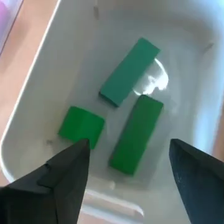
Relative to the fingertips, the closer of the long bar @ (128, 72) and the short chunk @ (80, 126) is the short chunk.
